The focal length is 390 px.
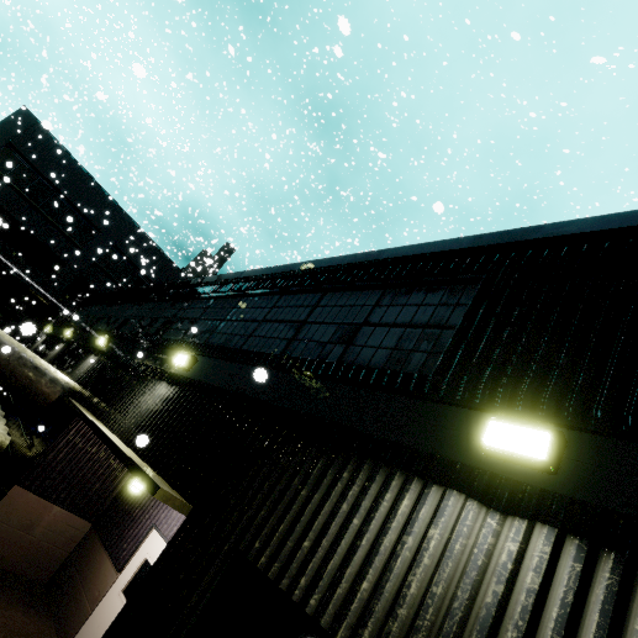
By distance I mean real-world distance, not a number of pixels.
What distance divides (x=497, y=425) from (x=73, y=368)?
42.5 ft

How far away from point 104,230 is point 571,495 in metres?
31.2

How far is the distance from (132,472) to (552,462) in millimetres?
4420

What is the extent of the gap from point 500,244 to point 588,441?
8.12 ft

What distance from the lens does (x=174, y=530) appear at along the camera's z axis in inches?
283

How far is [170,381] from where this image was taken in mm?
7132

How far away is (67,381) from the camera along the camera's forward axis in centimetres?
991

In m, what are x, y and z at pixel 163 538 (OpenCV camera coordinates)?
(-3.03, 4.28, 7.22)

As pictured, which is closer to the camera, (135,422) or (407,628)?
(407,628)

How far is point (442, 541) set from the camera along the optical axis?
2.69 m

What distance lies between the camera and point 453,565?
100.0 inches

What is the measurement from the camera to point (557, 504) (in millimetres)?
2503

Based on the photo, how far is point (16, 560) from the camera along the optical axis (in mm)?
7853

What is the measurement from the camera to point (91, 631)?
6.49 metres

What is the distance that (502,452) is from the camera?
2805 millimetres

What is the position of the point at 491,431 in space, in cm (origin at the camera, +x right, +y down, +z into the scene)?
(125, 83, 289)

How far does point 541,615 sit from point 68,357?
15370 mm

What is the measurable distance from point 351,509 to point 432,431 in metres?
0.96

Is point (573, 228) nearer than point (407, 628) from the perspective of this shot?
No

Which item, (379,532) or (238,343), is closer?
(379,532)

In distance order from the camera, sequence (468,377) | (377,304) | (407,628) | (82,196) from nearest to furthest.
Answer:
(407,628) < (468,377) < (377,304) < (82,196)

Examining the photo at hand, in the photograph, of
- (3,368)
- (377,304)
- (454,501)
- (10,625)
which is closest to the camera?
(454,501)

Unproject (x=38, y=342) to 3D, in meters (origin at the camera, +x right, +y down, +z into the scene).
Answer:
(-15.04, 1.30, 20.33)
